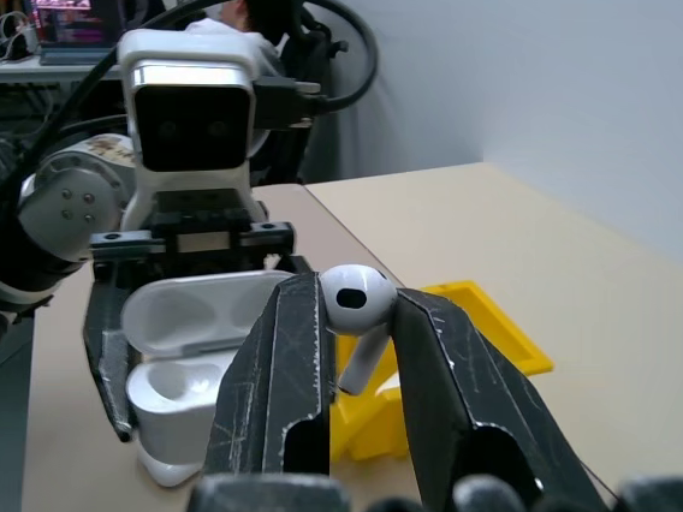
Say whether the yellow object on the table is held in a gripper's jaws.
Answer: No, it's resting on the table.
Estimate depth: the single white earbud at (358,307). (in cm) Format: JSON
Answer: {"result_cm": 9.6}
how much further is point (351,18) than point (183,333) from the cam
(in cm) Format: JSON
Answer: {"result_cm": 9.4}
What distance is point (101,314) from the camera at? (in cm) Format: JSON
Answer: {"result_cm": 14.9}
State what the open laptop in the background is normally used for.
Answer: Computing tasks, such as working or programming.
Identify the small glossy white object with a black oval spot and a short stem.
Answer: It is a wireless earbud.
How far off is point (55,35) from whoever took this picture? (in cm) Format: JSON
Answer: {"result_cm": 136.6}
